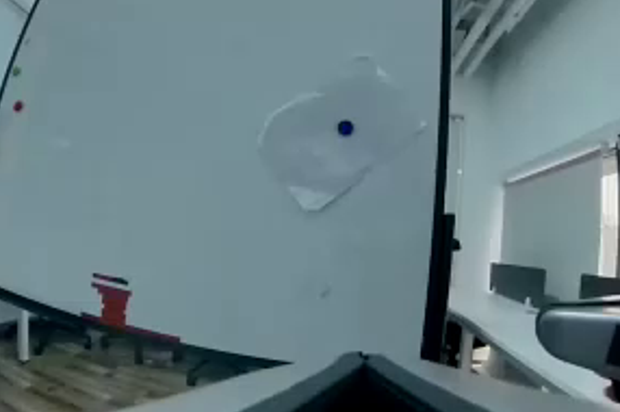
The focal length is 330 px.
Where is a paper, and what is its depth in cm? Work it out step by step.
Position in the image: (328, 150)
Opposite edges: (275, 179), (400, 85)
Span in the image = √((400 − 275)² + (179 − 85)²) = 156 px
Actual span ≈ 30.6 cm
Depth = focal length × actual span ÷ span in the image = 330 × 30.6 ÷ 156 = 64.7 cm
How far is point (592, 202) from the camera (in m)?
1.759
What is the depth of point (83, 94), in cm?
60.6
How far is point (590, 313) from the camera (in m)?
0.127
